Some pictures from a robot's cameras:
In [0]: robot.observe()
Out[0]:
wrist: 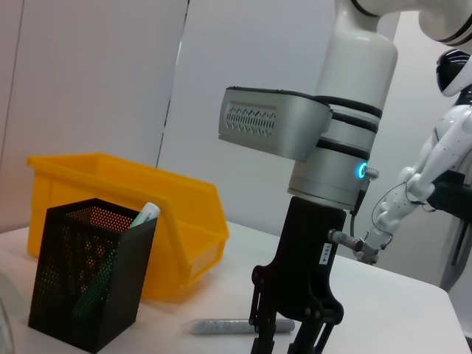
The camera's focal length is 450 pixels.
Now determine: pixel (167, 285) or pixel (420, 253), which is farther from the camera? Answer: pixel (420, 253)
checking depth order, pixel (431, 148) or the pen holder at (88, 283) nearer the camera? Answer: the pen holder at (88, 283)
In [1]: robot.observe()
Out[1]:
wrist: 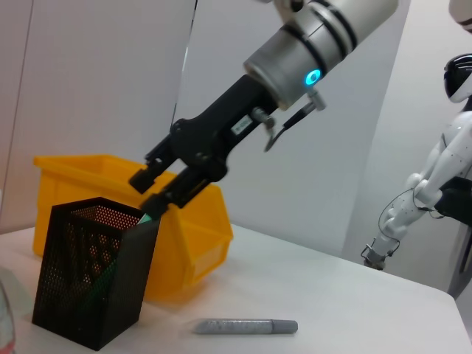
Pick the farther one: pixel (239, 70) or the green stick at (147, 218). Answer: pixel (239, 70)
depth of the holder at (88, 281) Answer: approximately 38.2cm
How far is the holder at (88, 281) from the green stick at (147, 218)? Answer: approximately 7.4cm
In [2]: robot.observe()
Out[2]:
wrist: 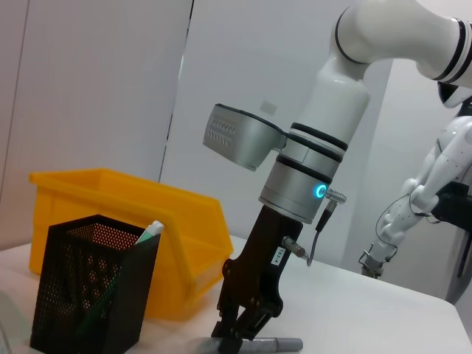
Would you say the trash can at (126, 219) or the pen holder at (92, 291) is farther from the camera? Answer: the trash can
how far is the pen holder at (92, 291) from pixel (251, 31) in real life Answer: approximately 64.0cm
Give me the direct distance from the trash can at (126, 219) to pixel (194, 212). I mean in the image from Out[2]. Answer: approximately 12.7cm
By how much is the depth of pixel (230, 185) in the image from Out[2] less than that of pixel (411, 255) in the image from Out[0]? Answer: 144.1cm
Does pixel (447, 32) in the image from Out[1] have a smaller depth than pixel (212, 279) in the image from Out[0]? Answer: no
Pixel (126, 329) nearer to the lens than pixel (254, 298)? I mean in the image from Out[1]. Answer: yes
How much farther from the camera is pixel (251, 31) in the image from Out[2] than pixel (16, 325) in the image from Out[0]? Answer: 46.6cm
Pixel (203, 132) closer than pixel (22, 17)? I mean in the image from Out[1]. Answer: yes
